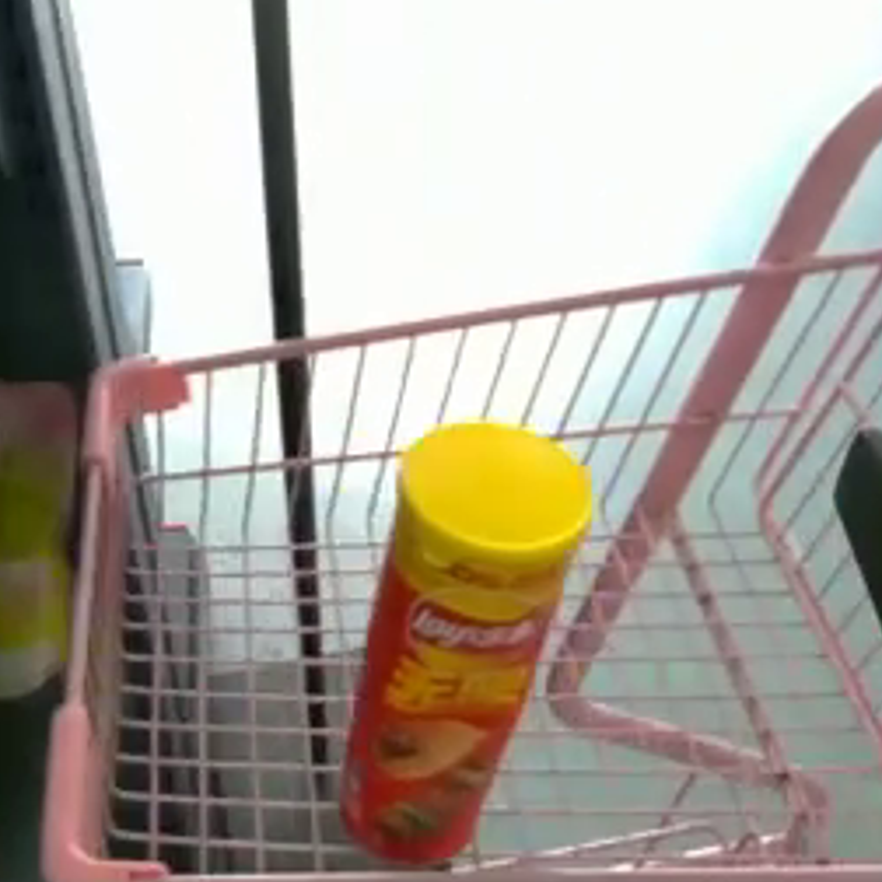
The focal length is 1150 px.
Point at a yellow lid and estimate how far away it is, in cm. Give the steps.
Location: (495, 484)
Endpoints: (402, 461), (585, 522)
Apparent size = sqrt((585 - 402)^2 + (522 - 461)^2) = 193 px
Physical size: about 6.7 cm
Distance from the camera = focal length * physical size / apparent size = 1150 * 6.7 / 193 = 39.9 cm
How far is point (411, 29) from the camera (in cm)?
264.3
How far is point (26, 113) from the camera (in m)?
0.556
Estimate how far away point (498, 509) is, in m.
0.401
